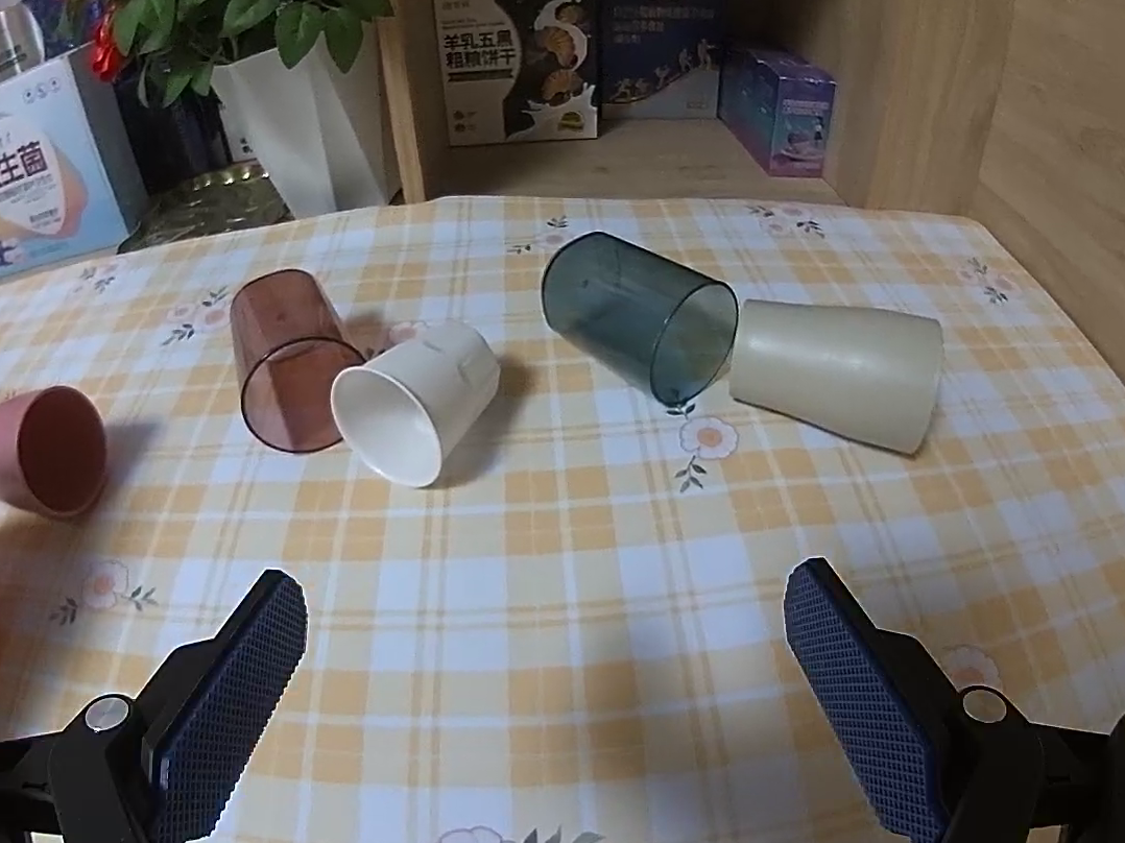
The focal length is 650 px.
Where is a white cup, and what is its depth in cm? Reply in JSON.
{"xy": [425, 376], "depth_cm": 28.3}
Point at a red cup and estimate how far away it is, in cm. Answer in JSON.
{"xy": [37, 451], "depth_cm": 27.1}
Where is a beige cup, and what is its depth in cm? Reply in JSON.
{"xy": [860, 376], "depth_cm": 28.2}
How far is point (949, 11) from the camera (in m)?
0.392
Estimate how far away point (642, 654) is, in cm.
23.9
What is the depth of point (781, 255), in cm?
45.5
